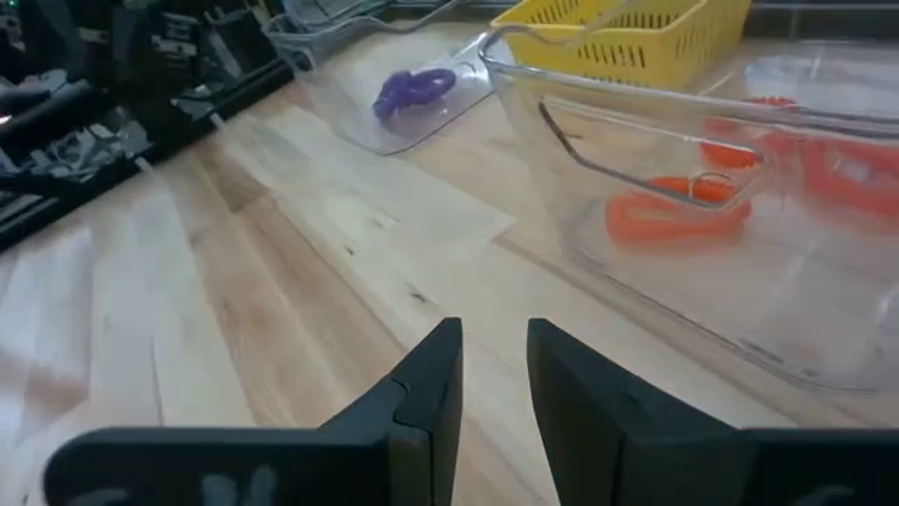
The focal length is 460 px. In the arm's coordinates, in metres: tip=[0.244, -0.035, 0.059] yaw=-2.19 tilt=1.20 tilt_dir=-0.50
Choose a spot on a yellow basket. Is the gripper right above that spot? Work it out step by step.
Yellow basket: at (663, 41)
Where the gripper would land: (551, 465)
Gap right in the picture ≈ 0.104 m
Gap up in the picture ≈ 0.201 m
Picture right, in the arm's axes = (cos(yaw), sin(yaw)) = (cos(-2.19), sin(-2.19)) = (-0.580, -0.814)
Picture up, in the arm's axes = (-sin(yaw), cos(yaw)) = (0.814, -0.580)
Move = gap right × picture right + gap up × picture up = 0.104 × (-0.580, -0.814) + 0.201 × (0.814, -0.580) = (0.103, -0.201) m
New position = tip + move = (0.244, -0.035) + (0.103, -0.201) = (0.347, -0.236) m
Length of the move = √(0.103² + (-0.201)²) = 0.226 m
Lined up (within 0.02 m)? 0.226 ≥ 0.02, so no
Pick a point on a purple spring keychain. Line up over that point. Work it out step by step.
Purple spring keychain: at (410, 89)
Where the gripper would land: (551, 465)
Gap right in the picture ≈ -0.072 m
Gap up in the picture ≈ 0.342 m
Picture right, in the arm's axes = (cos(yaw), sin(yaw)) = (cos(-2.19), sin(-2.19)) = (-0.580, -0.814)
Picture up, in the arm's axes = (-sin(yaw), cos(yaw)) = (0.814, -0.580)
Move = gap right × picture right + gap up × picture up = -0.072 × (-0.580, -0.814) + 0.342 × (0.814, -0.580) = (0.320, -0.140) m
New position = tip + move = (0.244, -0.035) + (0.320, -0.140) = (0.564, -0.175) m
Length of the move = √(0.320² + (-0.140)²) = 0.349 m
Lined up already (within 0.02 m)? 0.349 ≥ 0.02, so no
